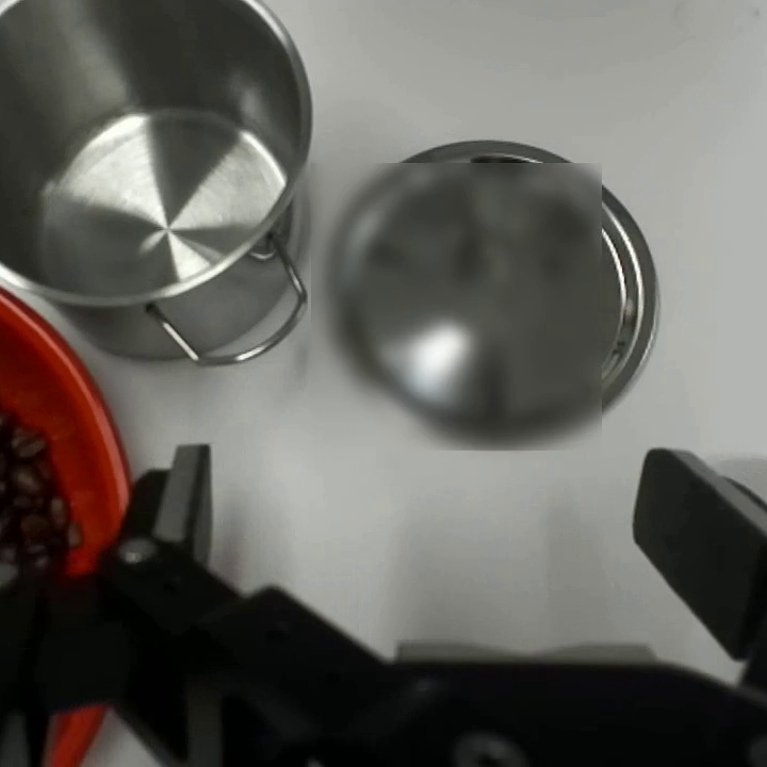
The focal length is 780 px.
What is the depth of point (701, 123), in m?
0.253
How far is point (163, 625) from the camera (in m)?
0.101
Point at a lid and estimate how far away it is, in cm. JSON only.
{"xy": [499, 310], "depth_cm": 24.3}
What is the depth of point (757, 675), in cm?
8.6
